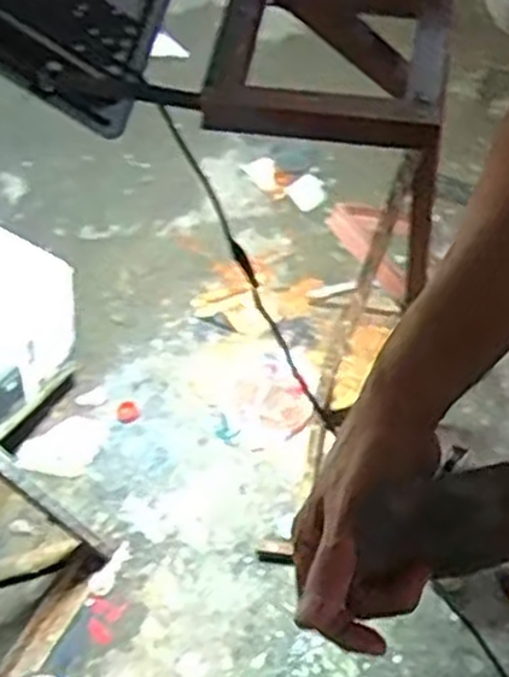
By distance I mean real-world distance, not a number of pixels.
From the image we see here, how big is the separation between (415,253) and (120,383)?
0.746 m

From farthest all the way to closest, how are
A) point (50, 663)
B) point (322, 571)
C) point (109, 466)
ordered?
point (109, 466), point (50, 663), point (322, 571)

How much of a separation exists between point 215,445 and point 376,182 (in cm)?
64.6

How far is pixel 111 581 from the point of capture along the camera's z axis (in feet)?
4.619

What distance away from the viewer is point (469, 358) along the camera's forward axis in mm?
501

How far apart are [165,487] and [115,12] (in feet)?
3.026

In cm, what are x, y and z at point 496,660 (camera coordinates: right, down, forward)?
(35.5, 47.5, 125.3)

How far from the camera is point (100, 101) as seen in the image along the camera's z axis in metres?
0.696

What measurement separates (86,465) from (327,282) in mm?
543

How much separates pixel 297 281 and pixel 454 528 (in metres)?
1.166

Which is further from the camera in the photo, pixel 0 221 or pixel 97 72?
pixel 0 221

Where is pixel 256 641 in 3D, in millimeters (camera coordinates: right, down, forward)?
(5, 461, 1334)

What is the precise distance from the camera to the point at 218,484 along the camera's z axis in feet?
4.825

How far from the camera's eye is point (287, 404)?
1507 millimetres

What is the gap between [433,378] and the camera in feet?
1.624

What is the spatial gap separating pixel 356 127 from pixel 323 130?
0.084 feet

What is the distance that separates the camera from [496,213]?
48.6 centimetres

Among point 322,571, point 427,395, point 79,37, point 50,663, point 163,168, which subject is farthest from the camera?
point 163,168

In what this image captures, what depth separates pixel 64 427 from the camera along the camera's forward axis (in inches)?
61.70

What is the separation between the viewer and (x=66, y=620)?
1.390 metres

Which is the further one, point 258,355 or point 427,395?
point 258,355

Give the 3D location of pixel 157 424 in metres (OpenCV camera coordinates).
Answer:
(-0.164, 0.149, 1.538)

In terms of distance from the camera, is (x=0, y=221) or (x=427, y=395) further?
(x=0, y=221)
